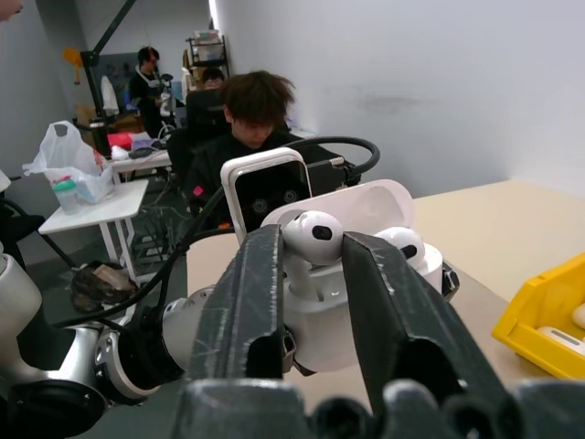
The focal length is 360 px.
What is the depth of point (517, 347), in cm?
33.9
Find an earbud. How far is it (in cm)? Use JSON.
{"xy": [403, 238], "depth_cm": 12.5}
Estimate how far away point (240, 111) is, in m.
1.05
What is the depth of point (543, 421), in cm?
4.3
